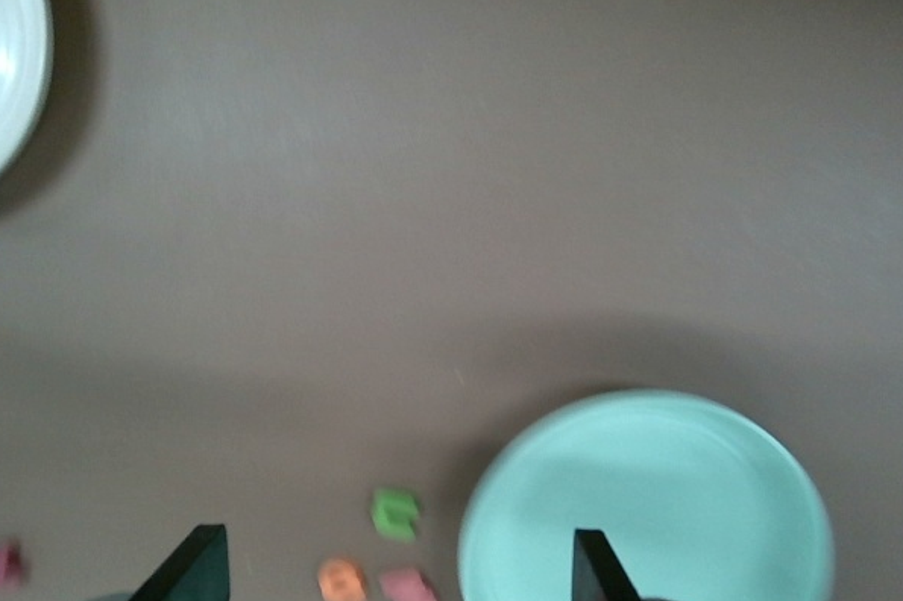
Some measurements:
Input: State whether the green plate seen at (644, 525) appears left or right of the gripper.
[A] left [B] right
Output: B
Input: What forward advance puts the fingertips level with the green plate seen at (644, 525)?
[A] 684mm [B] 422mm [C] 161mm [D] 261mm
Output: C
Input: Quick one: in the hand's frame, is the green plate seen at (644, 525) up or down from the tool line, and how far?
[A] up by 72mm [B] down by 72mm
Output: B
